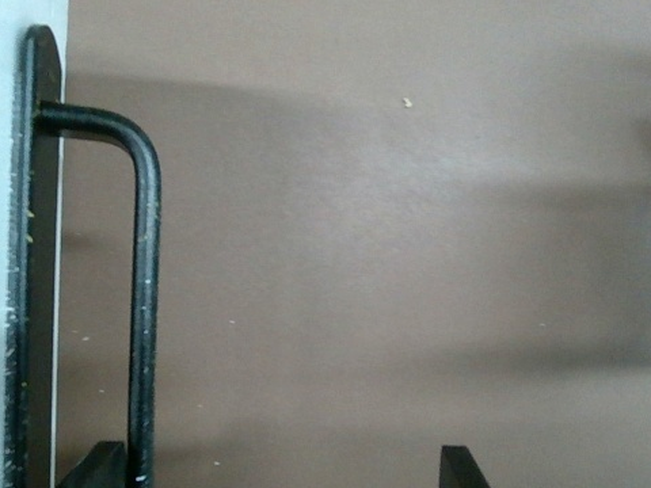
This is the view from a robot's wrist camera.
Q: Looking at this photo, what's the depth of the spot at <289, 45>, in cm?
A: 30.9 centimetres, roughly.
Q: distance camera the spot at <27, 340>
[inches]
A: Looks like 5.2 inches.
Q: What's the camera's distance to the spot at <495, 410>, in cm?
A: Around 32.5 centimetres.
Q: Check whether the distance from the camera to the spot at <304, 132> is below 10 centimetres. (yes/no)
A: no
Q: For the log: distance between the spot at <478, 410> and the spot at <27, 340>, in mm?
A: roughly 269 millimetres
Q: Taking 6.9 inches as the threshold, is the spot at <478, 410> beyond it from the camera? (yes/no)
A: yes
